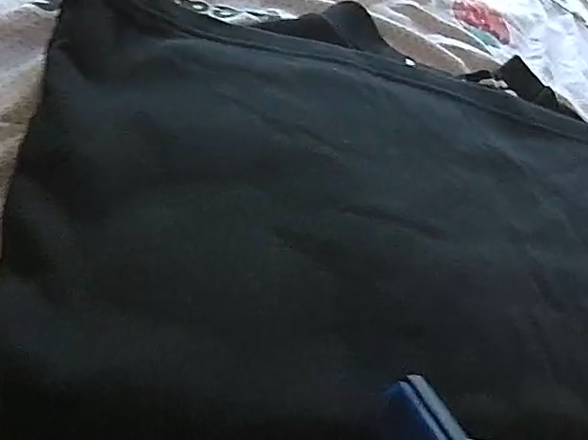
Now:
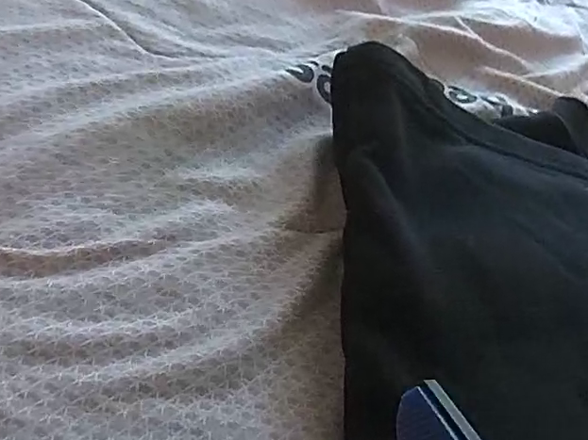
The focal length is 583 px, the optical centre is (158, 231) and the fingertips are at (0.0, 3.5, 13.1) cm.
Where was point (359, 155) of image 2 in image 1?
[53, 51]
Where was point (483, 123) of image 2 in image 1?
[224, 24]
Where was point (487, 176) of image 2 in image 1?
[200, 60]
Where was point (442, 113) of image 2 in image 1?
[165, 15]
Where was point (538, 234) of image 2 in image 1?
[250, 104]
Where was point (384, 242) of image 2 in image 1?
[62, 114]
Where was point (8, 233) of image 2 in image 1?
out of view
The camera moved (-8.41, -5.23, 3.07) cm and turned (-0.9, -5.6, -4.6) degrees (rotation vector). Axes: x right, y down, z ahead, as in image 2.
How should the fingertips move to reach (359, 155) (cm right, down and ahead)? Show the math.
Match in image 1: (53, 51)
Lens distortion: small
Corrected for the turn = (53, 51) rotated by (0.9, 5.6, 4.6) degrees = (126, 38)
Disparity in x = 126 - 359 = -233 px
Pixels from centre = 126 - 158 = -32 px
Depth = (focal length * move right - pixels from centre * move ahead) / disparity = (583 * (-8.41) - (-32) * 3.07) / (-233) = (-4903.03 - (-98.24)) / (-233) = -4804.79 / (-233) = 20.6 cm
Right of the camera ≈ 7.4 cm
Down from the camera ≈ -2.8 cm
Offset = (right, down, depth) - fingertips = (7.4, -2.8, 20.6) - (0.0, 3.5, 13.1) = (7.4, -6.3, 7.5) cm
Between the fingers? no
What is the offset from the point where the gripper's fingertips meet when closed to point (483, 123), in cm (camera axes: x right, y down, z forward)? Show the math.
Match in image 1: (224, 24)
Lens distortion: too large to triangulate
Depth by eye ≈ 23.4 cm
Right of the camera ≈ 14.9 cm
Down from the camera ≈ -5.0 cm
Offset = (right, down, depth) - fingertips = (14.9, -5.0, 23.4) - (0.0, 3.5, 13.1) = (14.9, -8.5, 10.3) cm
Between the fingers? no
